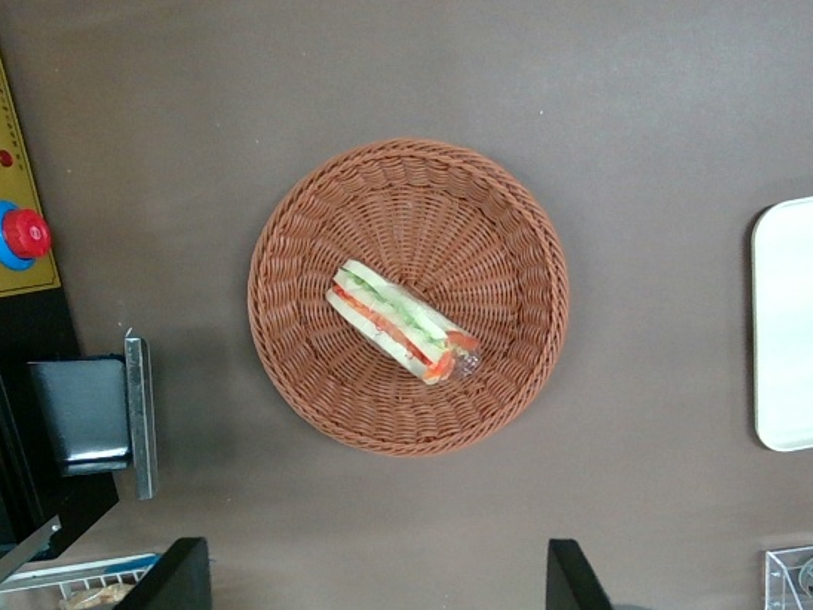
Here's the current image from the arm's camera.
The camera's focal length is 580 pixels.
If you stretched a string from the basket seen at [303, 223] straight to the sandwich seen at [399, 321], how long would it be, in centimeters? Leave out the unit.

13.5

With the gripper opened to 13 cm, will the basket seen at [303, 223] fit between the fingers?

no

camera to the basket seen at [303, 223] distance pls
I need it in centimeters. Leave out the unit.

52.6

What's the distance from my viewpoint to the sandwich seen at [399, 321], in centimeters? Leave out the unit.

48.7

